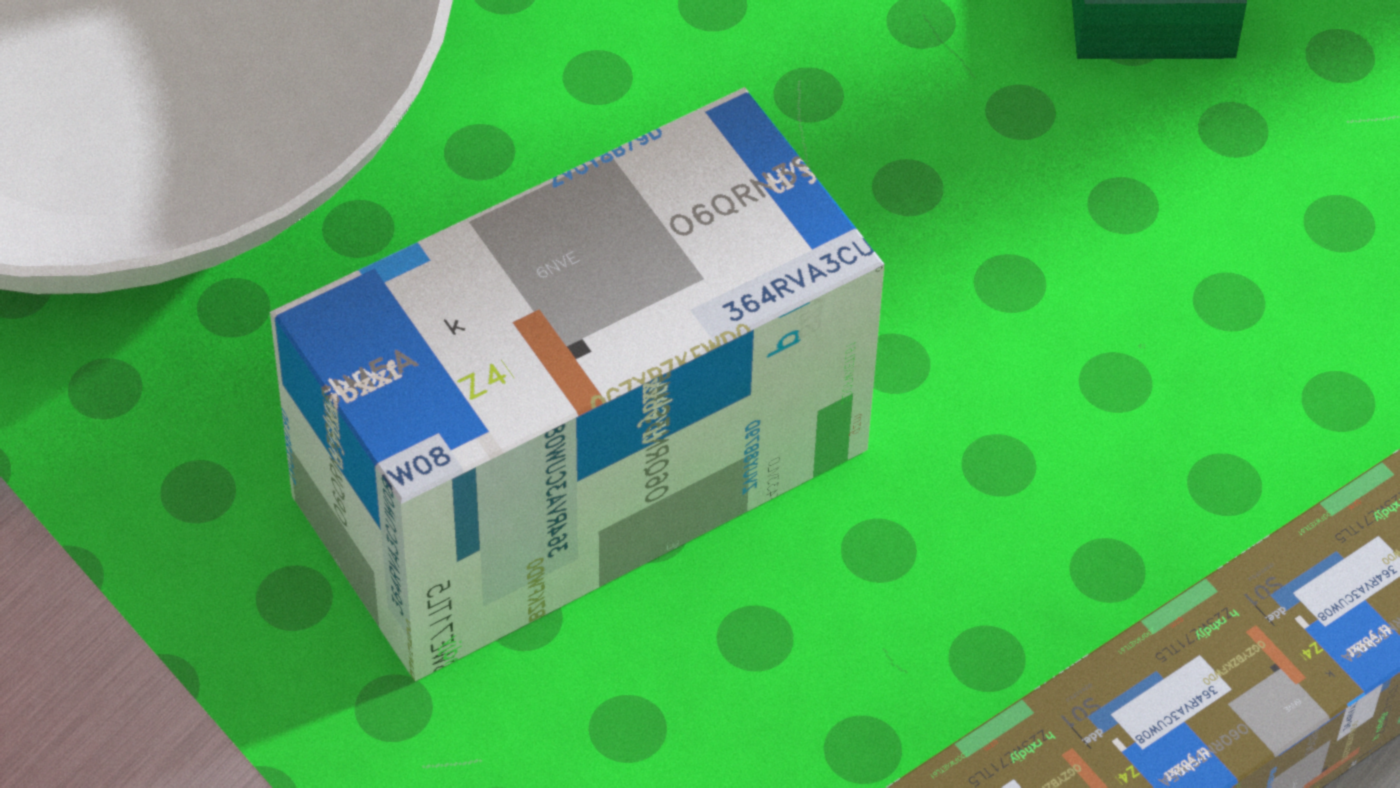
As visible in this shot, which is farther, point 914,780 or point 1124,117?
point 1124,117

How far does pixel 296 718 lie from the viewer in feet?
3.15

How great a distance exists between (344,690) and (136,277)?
0.11 metres

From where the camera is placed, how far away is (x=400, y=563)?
0.93 metres

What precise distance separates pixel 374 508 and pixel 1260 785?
20.8 centimetres

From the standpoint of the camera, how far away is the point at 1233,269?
1.04m

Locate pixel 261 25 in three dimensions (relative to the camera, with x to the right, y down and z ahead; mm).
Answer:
(-114, -96, 1071)

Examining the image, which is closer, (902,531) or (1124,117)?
(902,531)

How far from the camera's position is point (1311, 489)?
39.42 inches

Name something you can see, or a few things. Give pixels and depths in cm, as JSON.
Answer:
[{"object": "box", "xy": [578, 379], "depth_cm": 92.1}]

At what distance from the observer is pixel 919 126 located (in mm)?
1062

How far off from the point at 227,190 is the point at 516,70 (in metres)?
0.08

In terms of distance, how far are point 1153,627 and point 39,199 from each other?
0.31 metres

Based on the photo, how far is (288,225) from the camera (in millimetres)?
989

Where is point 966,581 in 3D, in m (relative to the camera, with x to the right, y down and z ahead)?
(0.064, 0.045, 0.985)

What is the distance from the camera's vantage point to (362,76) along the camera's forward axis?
1.04 meters

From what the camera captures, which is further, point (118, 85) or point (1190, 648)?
point (118, 85)

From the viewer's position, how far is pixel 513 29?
1.08 meters
